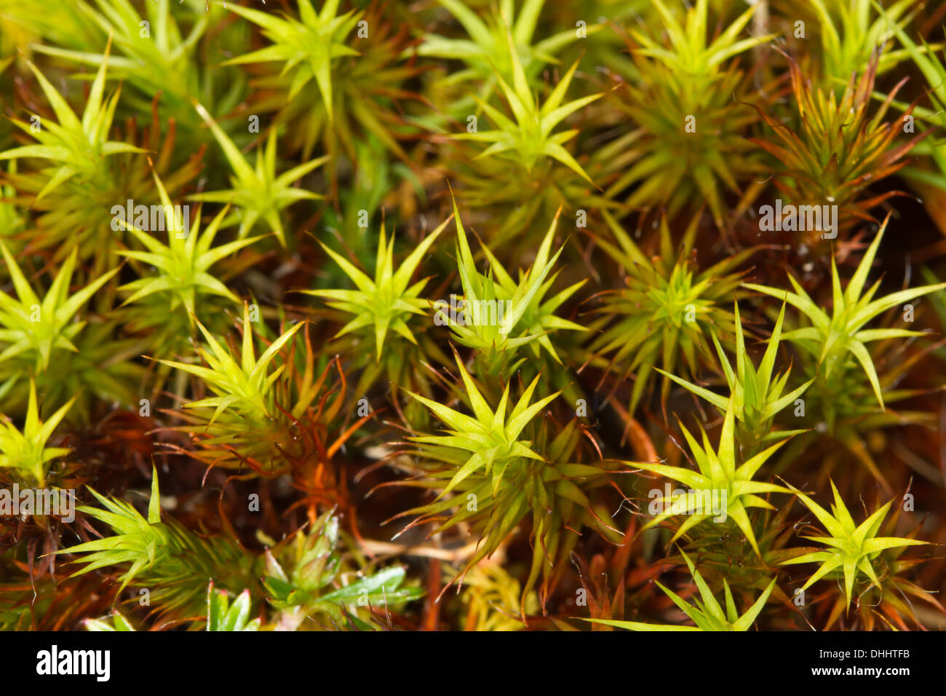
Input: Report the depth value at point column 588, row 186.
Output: 3.5 inches, roughly.
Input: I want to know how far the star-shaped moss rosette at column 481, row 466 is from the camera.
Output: 3.1 inches.
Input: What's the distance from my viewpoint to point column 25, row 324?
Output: 3.3 inches or so.
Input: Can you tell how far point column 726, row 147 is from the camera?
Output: It's 3.5 inches away.
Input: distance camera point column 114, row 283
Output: Roughly 3.5 inches.
